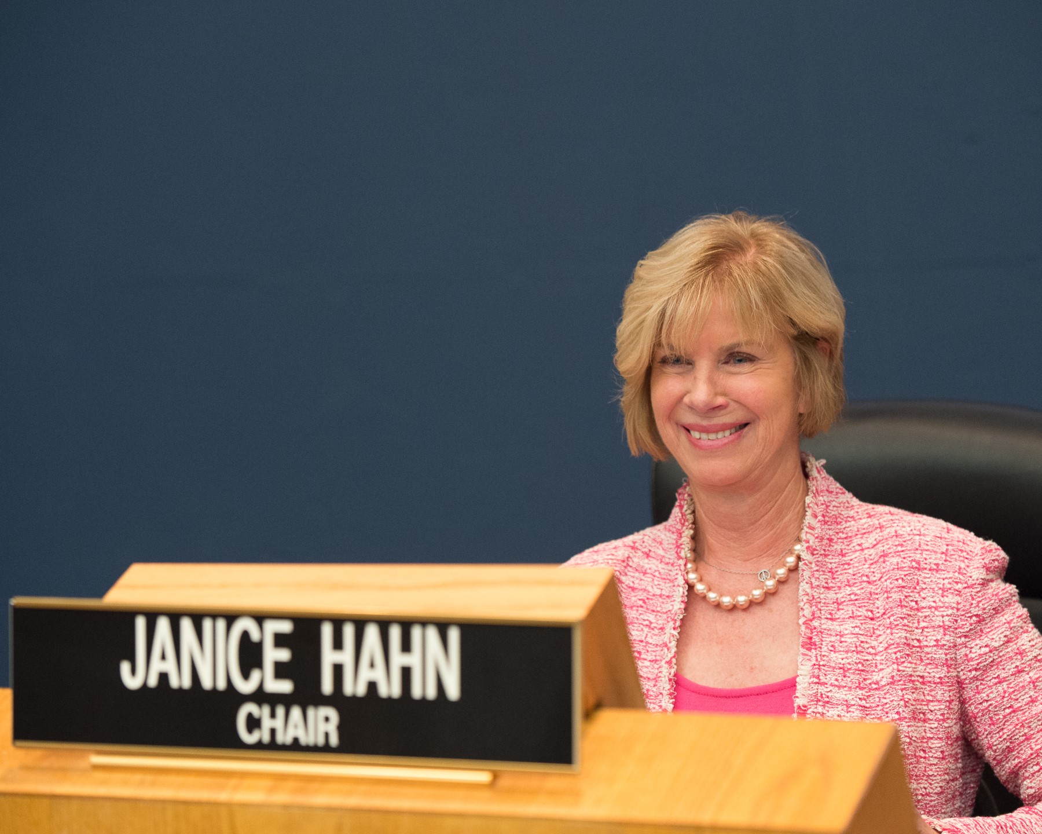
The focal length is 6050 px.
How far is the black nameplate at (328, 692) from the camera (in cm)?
354.8
